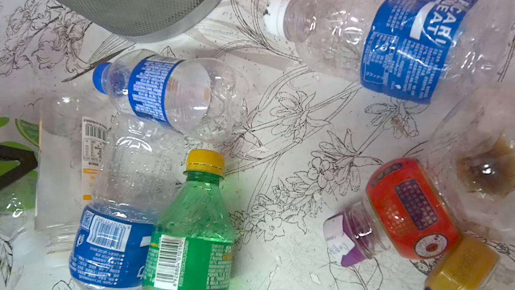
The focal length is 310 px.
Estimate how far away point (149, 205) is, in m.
0.25
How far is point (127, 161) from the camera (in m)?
0.25
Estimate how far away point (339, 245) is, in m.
0.20
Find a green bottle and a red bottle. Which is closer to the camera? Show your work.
Green bottle: pixel (186, 275), depth ≈ 20.5 cm
Red bottle: pixel (403, 212), depth ≈ 17.1 cm
Compare the depths: 17.1 < 20.5
Closer to the camera: red bottle
